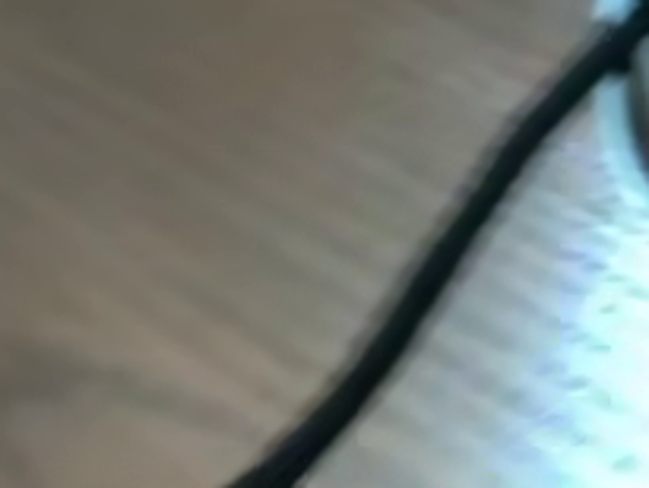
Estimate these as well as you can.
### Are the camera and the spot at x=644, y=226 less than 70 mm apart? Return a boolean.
False

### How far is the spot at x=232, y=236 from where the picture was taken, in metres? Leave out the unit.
0.176

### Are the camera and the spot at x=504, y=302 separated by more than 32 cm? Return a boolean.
False

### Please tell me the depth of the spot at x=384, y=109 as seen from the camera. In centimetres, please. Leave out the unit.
14.9

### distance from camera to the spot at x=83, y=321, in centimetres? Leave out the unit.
20.7

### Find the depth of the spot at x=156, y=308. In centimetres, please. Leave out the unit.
19.3

